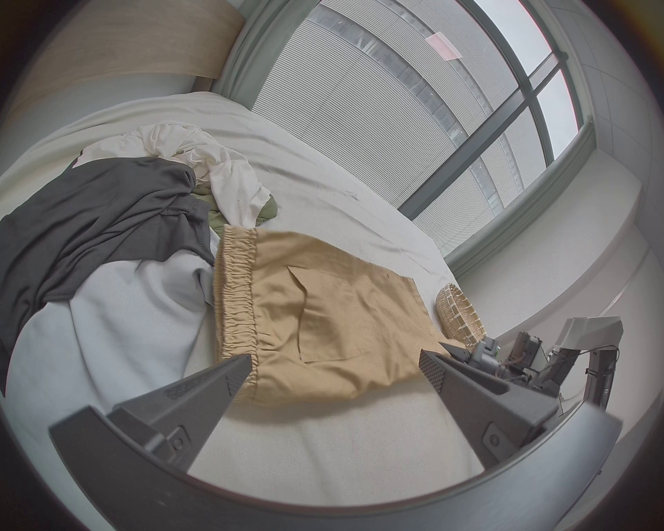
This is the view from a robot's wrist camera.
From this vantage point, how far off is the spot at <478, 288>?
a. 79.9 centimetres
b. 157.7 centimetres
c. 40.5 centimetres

b

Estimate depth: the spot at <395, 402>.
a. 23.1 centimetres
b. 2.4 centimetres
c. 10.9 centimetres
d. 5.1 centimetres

a

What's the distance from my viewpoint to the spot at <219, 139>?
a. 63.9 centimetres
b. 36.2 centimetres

b

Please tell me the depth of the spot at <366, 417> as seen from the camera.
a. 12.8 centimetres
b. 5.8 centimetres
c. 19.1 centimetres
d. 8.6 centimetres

c

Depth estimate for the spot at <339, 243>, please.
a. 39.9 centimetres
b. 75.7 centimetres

a

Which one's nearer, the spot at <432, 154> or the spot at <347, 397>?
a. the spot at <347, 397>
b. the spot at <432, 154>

a

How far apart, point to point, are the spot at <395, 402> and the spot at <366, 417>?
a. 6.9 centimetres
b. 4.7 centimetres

a

